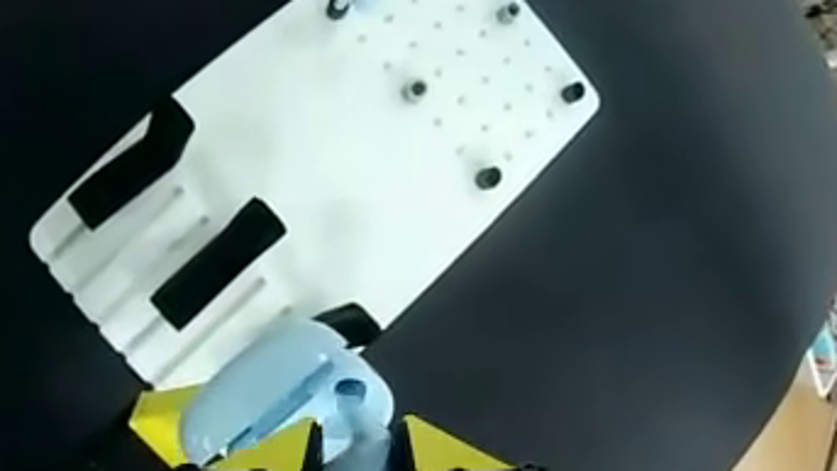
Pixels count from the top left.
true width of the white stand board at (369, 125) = 0.158 meters
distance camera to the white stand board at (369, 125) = 0.260 meters
